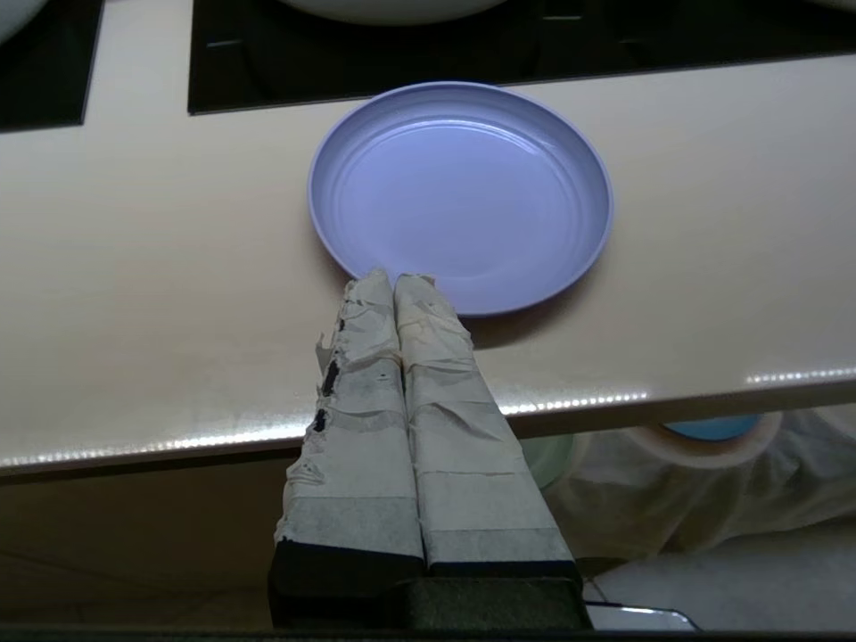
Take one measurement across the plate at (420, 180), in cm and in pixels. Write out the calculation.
Actual size ~ 19.4 cm
Edge pixels: (320, 144), (603, 247)
Size in pixels = sqrt((603 - 320)**2 + (247 - 144)**2) = 301 px
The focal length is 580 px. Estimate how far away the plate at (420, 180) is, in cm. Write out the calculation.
Distance from the camera = focal length * actual size / size in pixels = 580 * 19.4 / 301 = 37.4 cm
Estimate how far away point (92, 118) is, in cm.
45.7
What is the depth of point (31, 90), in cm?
47.4
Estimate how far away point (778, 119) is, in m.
0.437
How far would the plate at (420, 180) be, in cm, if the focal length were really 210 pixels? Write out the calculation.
Distance from the camera = focal length * actual size / size in pixels = 210 * 19.4 / 301 = 13.5 cm
